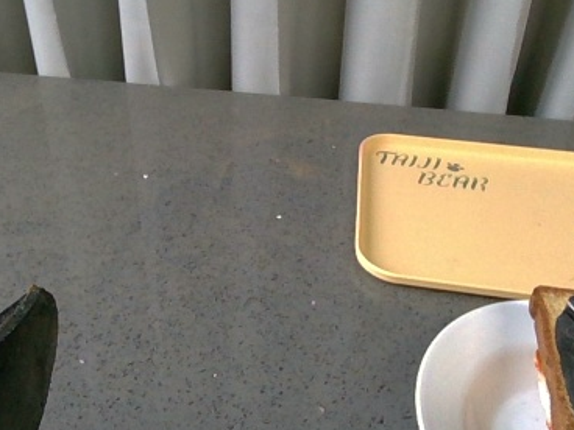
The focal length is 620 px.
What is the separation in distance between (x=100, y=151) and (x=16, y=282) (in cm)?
20.1

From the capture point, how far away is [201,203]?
1.802ft

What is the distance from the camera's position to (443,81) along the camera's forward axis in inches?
29.37

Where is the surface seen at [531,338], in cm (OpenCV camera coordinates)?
(15.5, 7.9, 41.2)

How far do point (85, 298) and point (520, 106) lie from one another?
1.812ft

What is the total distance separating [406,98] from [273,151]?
19.0 centimetres

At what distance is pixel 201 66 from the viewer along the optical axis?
746mm

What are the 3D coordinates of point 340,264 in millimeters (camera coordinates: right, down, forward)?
(41, 38, 490)

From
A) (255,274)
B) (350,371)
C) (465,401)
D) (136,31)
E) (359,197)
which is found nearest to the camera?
(465,401)

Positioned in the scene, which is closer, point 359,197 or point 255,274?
point 255,274

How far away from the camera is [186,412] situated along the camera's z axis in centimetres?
37.2

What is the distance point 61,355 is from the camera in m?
0.399

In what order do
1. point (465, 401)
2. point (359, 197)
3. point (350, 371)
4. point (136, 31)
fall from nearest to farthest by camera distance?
point (465, 401) < point (350, 371) < point (359, 197) < point (136, 31)

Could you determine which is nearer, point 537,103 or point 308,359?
point 308,359

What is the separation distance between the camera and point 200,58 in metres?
0.737

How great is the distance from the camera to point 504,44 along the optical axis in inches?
26.37

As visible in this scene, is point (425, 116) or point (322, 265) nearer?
point (322, 265)

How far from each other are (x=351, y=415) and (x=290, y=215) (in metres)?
0.201

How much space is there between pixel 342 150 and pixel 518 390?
311 mm

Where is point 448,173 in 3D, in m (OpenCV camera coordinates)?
(0.155, -0.040, 0.609)

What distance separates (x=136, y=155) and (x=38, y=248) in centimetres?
16.2

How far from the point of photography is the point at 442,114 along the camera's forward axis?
724 millimetres

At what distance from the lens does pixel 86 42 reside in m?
0.731
